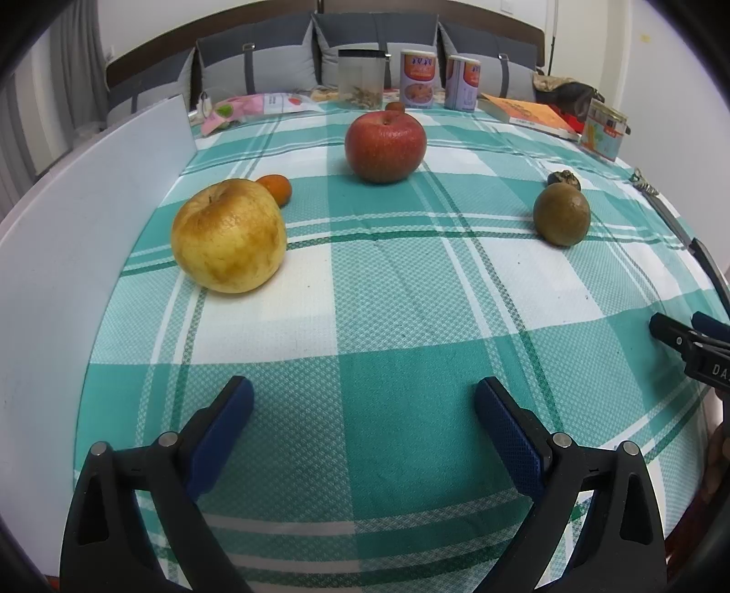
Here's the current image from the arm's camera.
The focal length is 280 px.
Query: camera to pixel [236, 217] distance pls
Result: 4.6 inches.
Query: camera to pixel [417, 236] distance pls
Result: 6.9 inches.
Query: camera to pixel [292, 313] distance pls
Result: 5.5 inches.
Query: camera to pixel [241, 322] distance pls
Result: 5.3 inches.
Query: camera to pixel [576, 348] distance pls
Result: 4.7 inches.
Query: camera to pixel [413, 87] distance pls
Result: 15.3 inches.
